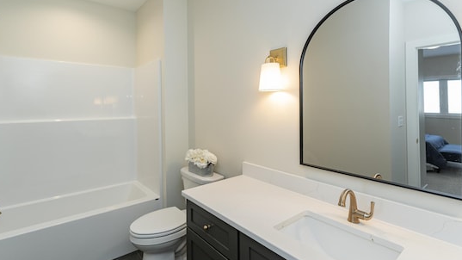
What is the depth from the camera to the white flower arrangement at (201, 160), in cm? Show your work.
Edge pixels: (185, 156), (217, 160)
Physical size across the line of sight ≈ 27.6 cm
Size in the image = sqrt((217 - 185)^2 + (160 - 156)^2) = 32 px
Focal length ≈ 240 px
Depth = focal length * physical size / size in the image = 240 * 27.6 / 32 = 207.0 cm
